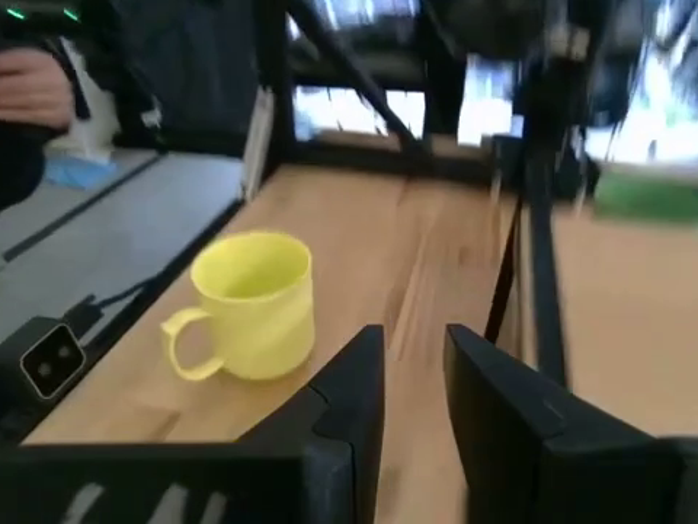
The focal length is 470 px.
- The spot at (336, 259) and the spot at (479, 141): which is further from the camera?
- the spot at (479, 141)
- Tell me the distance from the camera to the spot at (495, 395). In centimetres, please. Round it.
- 7 cm
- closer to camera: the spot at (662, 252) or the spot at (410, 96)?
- the spot at (662, 252)
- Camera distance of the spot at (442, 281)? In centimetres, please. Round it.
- 47 cm
